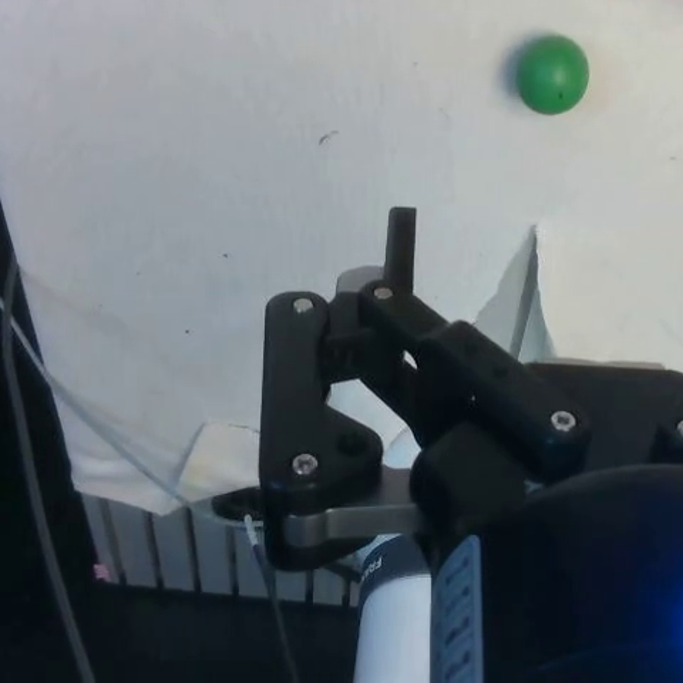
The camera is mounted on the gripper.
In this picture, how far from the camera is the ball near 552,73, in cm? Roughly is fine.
49cm
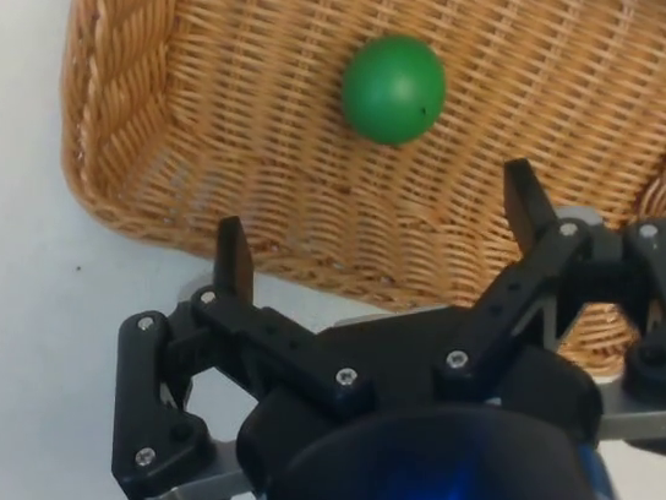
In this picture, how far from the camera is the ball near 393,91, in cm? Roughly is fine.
30cm
